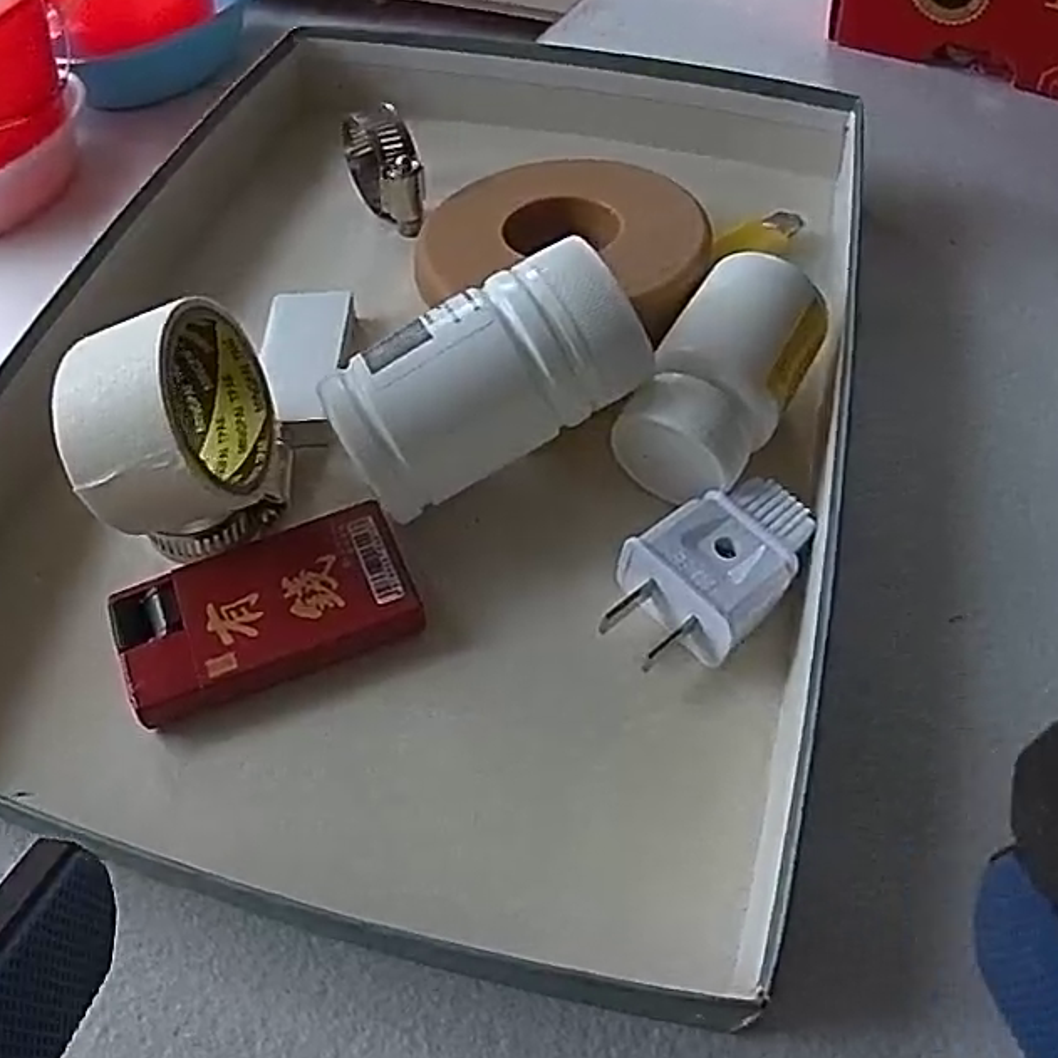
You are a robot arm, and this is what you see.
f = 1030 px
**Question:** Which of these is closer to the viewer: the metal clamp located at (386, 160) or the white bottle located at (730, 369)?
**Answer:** the white bottle

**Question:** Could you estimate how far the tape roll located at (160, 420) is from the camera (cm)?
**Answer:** 19.5 centimeters

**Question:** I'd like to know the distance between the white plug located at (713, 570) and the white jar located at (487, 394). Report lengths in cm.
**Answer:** 6.2 centimeters

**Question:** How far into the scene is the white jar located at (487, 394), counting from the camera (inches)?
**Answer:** 8.6 inches

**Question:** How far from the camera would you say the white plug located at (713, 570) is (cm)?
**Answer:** 22.3 centimeters

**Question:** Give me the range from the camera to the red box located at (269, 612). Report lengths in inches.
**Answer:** 8.7 inches

